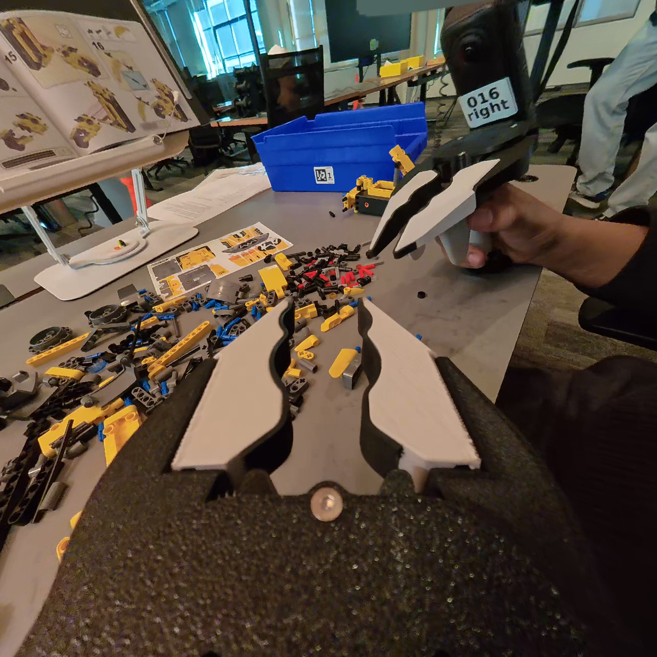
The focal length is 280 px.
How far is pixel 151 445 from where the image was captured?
6.6 cm

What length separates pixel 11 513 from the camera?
0.580 feet

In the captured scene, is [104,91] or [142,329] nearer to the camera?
[142,329]

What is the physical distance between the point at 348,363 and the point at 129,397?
7.43 inches

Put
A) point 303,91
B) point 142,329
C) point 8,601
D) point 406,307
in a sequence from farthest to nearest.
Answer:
1. point 303,91
2. point 142,329
3. point 406,307
4. point 8,601

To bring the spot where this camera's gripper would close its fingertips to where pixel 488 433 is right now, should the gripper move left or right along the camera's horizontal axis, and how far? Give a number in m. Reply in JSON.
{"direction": "right", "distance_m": 0.040}

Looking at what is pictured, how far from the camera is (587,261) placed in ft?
0.883

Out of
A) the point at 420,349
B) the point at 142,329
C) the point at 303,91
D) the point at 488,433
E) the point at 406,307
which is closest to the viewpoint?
the point at 488,433

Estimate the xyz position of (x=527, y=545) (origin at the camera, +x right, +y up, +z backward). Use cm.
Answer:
(3.6, -3.9, -5.0)

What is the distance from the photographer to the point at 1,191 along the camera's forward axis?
280 millimetres

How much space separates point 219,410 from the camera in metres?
0.075

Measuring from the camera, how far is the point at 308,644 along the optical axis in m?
0.037

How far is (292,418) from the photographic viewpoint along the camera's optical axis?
0.202 metres

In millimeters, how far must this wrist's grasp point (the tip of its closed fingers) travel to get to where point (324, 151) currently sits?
452

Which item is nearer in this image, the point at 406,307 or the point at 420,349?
the point at 420,349

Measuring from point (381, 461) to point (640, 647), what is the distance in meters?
0.182

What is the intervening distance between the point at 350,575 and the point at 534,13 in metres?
7.097

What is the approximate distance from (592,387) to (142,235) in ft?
2.225

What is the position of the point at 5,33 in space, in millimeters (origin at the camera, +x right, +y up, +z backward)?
(-331, 302, -282)

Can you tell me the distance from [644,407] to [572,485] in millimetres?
81

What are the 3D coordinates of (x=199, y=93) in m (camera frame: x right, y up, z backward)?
(-1.423, 2.588, -3.037)

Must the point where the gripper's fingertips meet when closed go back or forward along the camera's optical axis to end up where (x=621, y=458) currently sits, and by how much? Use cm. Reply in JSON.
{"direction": "forward", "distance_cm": 3.1}

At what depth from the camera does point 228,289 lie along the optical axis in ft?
1.029

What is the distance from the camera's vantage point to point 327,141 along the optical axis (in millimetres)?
475

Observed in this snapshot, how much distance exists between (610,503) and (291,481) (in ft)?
0.638

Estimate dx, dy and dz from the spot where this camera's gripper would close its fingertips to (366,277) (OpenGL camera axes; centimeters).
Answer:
(4.3, 4.3, -15.5)

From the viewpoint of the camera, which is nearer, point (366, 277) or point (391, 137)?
point (366, 277)
